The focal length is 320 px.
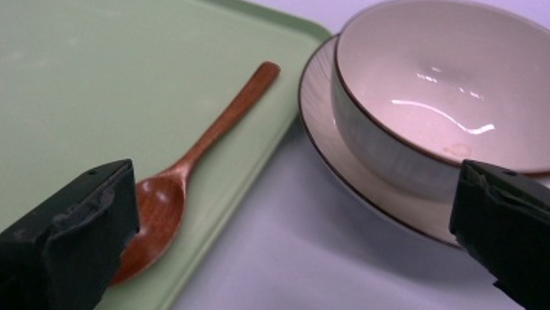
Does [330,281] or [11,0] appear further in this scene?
[11,0]

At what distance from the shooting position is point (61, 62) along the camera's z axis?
24.4cm

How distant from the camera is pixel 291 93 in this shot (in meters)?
0.231

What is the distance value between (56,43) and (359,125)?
263 mm

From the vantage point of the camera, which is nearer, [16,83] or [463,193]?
[463,193]

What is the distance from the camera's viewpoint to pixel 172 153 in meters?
0.197

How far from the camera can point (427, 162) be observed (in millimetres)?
122

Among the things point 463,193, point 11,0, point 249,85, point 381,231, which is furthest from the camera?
point 11,0

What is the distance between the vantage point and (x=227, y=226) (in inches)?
6.85

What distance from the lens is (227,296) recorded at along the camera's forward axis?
0.153m

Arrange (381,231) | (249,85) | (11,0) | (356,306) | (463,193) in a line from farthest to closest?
(11,0) → (249,85) → (381,231) → (356,306) → (463,193)

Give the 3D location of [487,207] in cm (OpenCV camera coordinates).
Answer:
(5.0, 1.3, 7.7)

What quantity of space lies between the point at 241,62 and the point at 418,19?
5.04 inches

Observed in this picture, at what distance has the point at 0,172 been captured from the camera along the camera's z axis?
18.5cm

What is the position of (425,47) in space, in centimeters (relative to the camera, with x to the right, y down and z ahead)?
(8.0, -5.7, 17.1)

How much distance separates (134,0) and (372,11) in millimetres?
237

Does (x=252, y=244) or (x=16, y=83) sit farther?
(x=16, y=83)

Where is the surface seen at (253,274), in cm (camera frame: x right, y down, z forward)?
(-1.1, 5.9, 16.0)

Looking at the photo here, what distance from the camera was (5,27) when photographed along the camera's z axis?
26.9 centimetres

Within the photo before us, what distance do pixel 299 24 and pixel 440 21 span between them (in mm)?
126

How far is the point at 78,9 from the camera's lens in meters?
0.287

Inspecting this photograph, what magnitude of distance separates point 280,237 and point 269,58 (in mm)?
147

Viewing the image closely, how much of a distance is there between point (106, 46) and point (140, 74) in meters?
0.050
